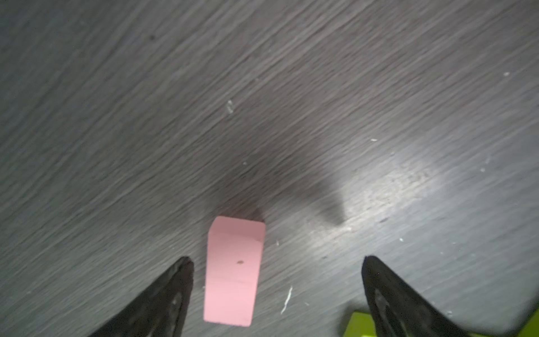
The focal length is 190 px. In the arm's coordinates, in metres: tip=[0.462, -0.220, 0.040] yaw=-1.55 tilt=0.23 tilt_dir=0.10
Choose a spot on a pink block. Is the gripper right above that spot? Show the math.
Pink block: at (233, 274)
Going straight down, the gripper lands at: (274, 244)
Gap right in the image: about -0.022 m
Gap up in the image: about -0.004 m
Image right, in the arm's axes = (cos(yaw), sin(yaw)) = (cos(-1.55), sin(-1.55)) = (0.021, -1.000)
Image up, in the arm's axes = (-sin(yaw), cos(yaw)) = (1.000, 0.021)
Move = gap right * image right + gap up * image up = -0.022 * (0.021, -1.000) + (-0.004) * (1.000, 0.021) = (-0.004, 0.022) m
Goal = tip + move = (0.462, -0.220) + (-0.004, 0.022) = (0.458, -0.198) m
Distance to move = sqrt((-0.004)^2 + 0.022^2) = 0.022 m
Lined up (within 0.02 m)? 0.022 >= 0.02, so no
